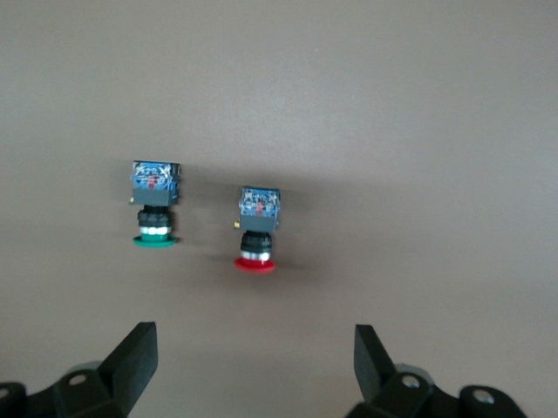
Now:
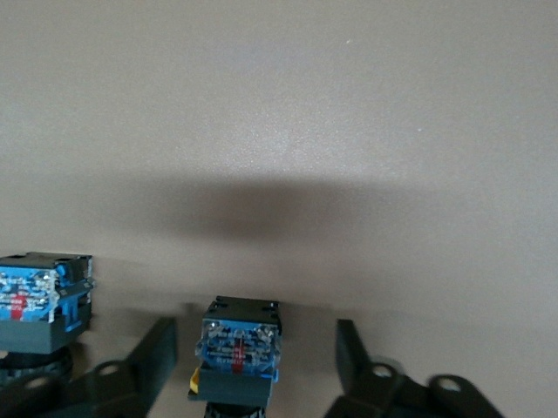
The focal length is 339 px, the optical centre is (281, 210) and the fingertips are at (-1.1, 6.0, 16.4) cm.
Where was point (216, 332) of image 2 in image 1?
[249, 195]
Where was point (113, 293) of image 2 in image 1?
[190, 184]
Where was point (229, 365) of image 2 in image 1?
[255, 211]
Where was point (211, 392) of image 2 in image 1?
[246, 225]
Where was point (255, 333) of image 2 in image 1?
[267, 196]
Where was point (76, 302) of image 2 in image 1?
[174, 185]
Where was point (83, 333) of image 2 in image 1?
[174, 206]
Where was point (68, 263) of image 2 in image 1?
[172, 164]
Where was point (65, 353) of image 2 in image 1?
[168, 213]
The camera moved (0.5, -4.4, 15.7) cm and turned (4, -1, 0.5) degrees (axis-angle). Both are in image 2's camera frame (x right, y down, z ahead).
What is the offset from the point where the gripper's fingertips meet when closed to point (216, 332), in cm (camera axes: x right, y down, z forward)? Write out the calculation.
In image 1: (249, 195)
Lens distortion: small
Corrected for the turn = (249, 195) rotated by (-4, 1, -0.5) degrees = (255, 219)
Disparity in y = 219 − 332 = -113 px
Pixels from centre = 219 − 210 = 9 px
Depth = (focal length × move down − pixels from centre × move ahead) ÷ disparity = (339 × (-4.4) − 9 × 15.7) ÷ (-113) = (-1491.6 − 141.3) ÷ (-113) = -1632.9 ÷ (-113) = 14.5 cm
Right of the camera = (x − centre x) × depth ÷ focal length = (216 − 281) × 14.5 ÷ 339 = -2.8 cm
Down from the camera = (y − centre y) × depth ÷ focal length = (332 − 210) × 14.5 ÷ 339 = 5.2 cm
From the fingertips = (right, down, depth) − fingertips = (-2.8, 5.2, 14.5) − (-1.1, 6.0, 16.4) = (-1.7, -0.8, -1.9) cm
If I closed now, would that point be between the fingertips? yes
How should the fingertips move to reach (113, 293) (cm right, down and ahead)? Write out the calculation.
In image 1: (190, 184)
Lens distortion: small
Corrected for the turn = (190, 184) rotated by (-4, 1, -0.5) degrees = (196, 209)
Disparity in y = 209 − 293 = -84 px
Pixels from centre = 209 − 210 = -1 px
Depth = (focal length × move down − pixels from centre × move ahead) ÷ disparity = (339 × (-4.4) − (-1) × 15.7) ÷ (-84) = (-1491.6 − (-15.7)) ÷ (-84) = -1475.9 ÷ (-84) = 17.6 cm
Right of the camera = (x − centre x) × depth ÷ focal length = (113 − 281) × 17.6 ÷ 339 = -8.7 cm
Down from the camera = (y − centre y) × depth ÷ focal length = (293 − 210) × 17.6 ÷ 339 = 4.3 cm
From the fingertips = (right, down, depth) − fingertips = (-8.7, 4.3, 17.6) − (-1.1, 6.0, 16.4) = (-7.6, -1.7, 1.2) cm
If I closed now, would that point be between the fingertips? no
